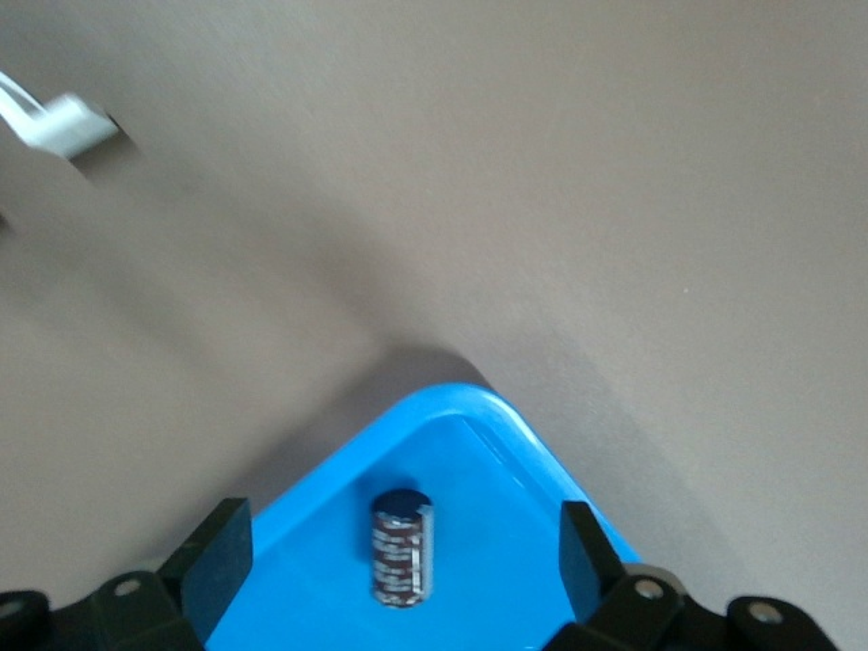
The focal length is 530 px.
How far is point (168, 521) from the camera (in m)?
0.251
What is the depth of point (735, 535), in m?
0.292
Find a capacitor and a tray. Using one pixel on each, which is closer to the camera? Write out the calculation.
Capacitor: pixel (403, 548), depth ≈ 23.4 cm
Tray: pixel (524, 503), depth ≈ 26.9 cm
Compare the depths: 23.4 < 26.9
Closer: capacitor
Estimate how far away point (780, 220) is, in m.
0.253
